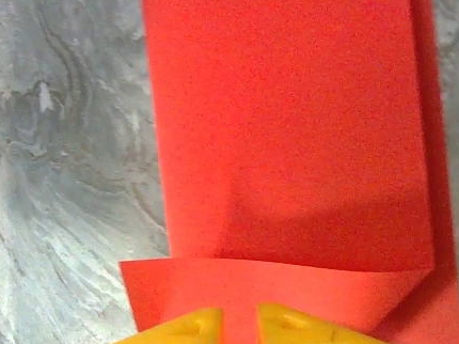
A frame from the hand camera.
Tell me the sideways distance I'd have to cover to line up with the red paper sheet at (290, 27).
0.013 m right

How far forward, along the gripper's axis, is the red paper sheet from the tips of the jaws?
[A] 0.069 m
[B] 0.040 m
[B]

